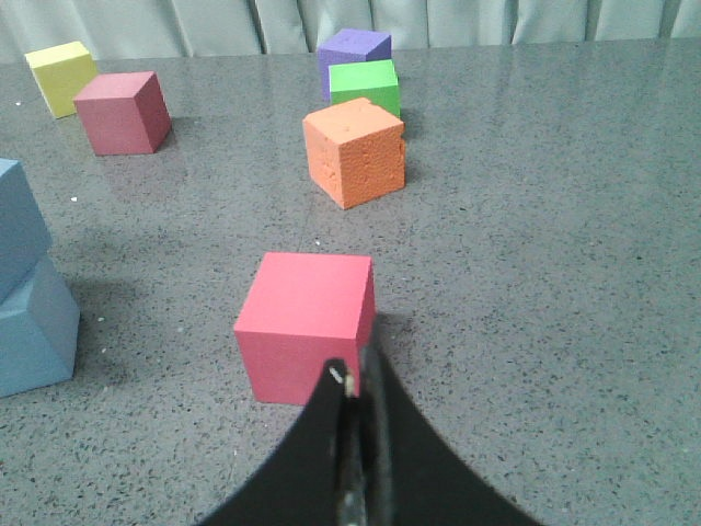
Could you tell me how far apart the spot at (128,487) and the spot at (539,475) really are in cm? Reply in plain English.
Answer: The vector from the spot at (128,487) to the spot at (539,475) has a length of 20.2 cm.
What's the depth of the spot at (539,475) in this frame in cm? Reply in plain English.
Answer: The spot at (539,475) is at a depth of 26.0 cm.
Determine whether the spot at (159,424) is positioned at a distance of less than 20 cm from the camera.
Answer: no
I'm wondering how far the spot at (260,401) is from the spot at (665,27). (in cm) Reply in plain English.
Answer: The spot at (260,401) lies at a distance from the spot at (665,27) of about 67.2 cm.
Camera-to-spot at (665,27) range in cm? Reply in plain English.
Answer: From the lens, the spot at (665,27) is about 66.6 cm away.
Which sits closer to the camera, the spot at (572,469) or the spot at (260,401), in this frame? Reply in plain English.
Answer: Depth-wise, of the spot at (572,469) and the spot at (260,401), the nearer is the spot at (572,469).
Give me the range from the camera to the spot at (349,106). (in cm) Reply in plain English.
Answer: Measured from the camera, the spot at (349,106) is 45.0 cm away.
